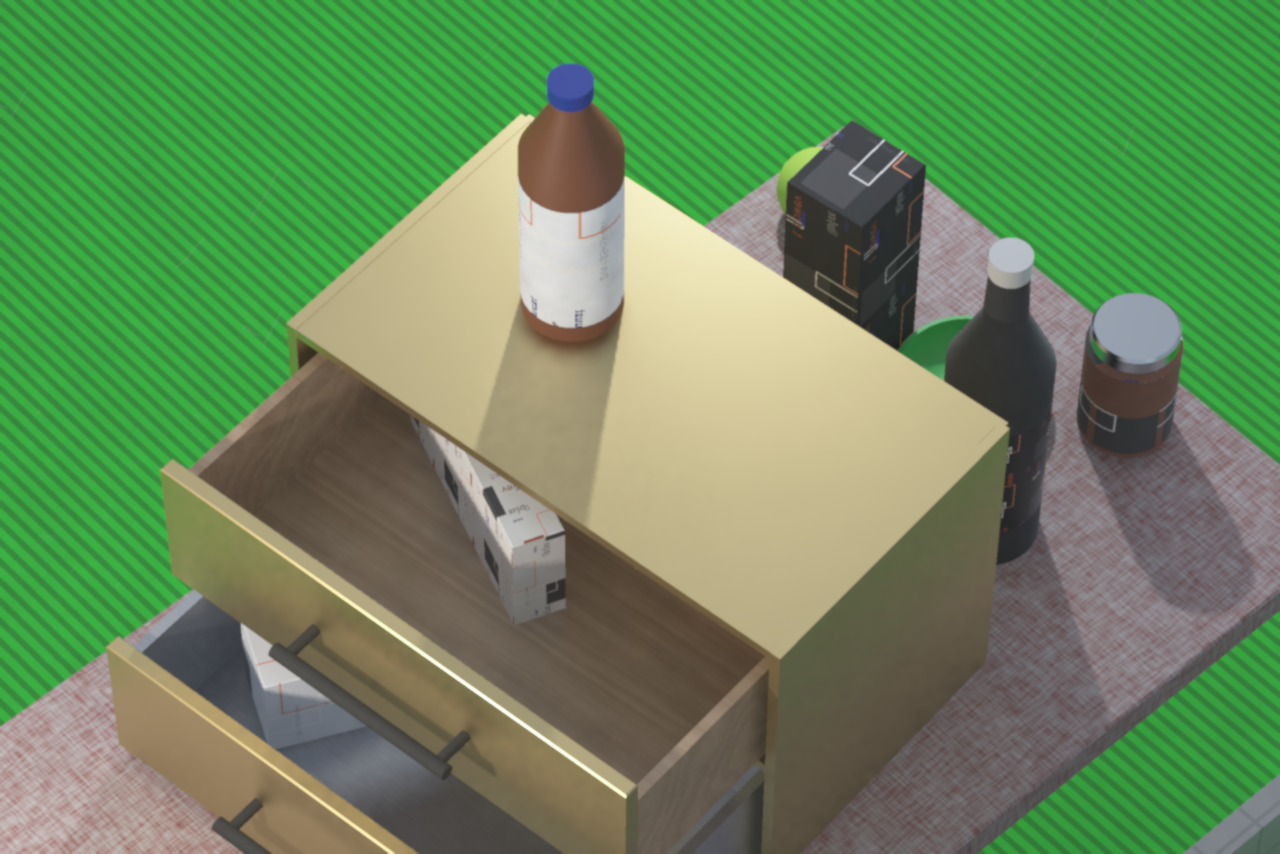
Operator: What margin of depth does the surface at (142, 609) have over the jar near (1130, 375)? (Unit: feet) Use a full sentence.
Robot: Along the viewing axis, the surface at (142, 609) lies beyond the jar near (1130, 375) by 2.5 ft.
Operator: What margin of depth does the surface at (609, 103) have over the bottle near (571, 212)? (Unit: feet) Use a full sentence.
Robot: Along the viewing axis, the surface at (609, 103) lies beyond the bottle near (571, 212) by 4.6 ft.
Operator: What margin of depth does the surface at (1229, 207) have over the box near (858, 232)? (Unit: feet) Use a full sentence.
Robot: Along the viewing axis, the surface at (1229, 207) lies beyond the box near (858, 232) by 3.6 ft.
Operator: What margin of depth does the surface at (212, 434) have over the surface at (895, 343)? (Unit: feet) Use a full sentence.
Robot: Along the viewing axis, the surface at (212, 434) lies beyond the surface at (895, 343) by 2.5 ft.
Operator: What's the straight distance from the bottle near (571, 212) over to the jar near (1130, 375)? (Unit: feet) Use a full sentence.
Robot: The estimated distance from the jar near (1130, 375) to the bottle near (571, 212) is 1.7 ft.
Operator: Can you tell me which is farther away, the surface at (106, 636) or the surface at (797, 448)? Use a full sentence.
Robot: Depth comparison of the surface at (106, 636) and the surface at (797, 448): the farther is the surface at (106, 636).
